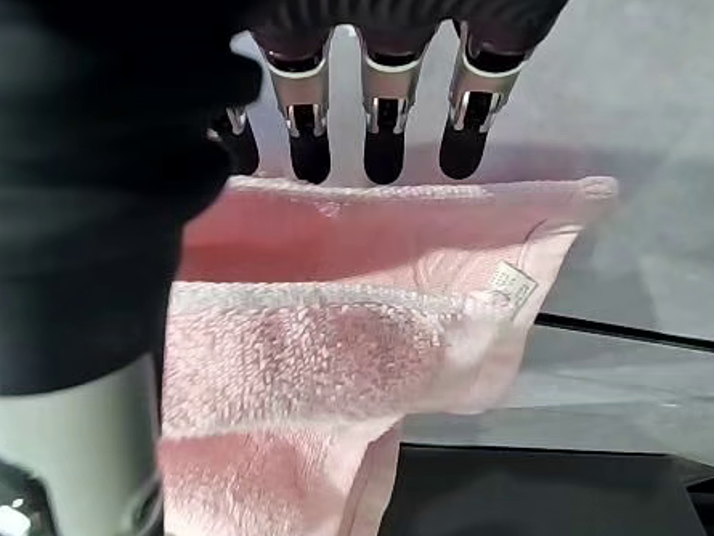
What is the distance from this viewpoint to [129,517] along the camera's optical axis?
0.086m

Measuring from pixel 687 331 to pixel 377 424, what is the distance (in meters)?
0.258

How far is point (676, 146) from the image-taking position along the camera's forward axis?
234 millimetres

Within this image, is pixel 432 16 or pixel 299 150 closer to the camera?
pixel 432 16

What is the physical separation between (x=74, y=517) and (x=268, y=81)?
0.528 ft

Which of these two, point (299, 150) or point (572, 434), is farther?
point (572, 434)

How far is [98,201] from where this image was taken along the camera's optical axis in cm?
5.7

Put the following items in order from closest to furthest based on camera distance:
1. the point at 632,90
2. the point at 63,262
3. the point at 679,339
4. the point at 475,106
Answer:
1. the point at 63,262
2. the point at 475,106
3. the point at 632,90
4. the point at 679,339

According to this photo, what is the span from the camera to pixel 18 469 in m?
0.072

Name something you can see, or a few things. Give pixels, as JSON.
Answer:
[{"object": "small white label", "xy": [511, 286]}]

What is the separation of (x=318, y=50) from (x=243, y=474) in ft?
0.602

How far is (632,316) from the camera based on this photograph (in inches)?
13.48

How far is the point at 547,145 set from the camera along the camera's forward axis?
9.04 inches

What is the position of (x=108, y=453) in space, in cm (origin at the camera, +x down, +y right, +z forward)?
(2.9, -3.9, 7.7)

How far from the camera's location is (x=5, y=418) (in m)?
0.067

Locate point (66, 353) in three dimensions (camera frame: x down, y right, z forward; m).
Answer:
(0.011, -0.038, 0.064)

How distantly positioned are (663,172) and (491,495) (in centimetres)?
30.3

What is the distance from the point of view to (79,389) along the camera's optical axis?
0.068m
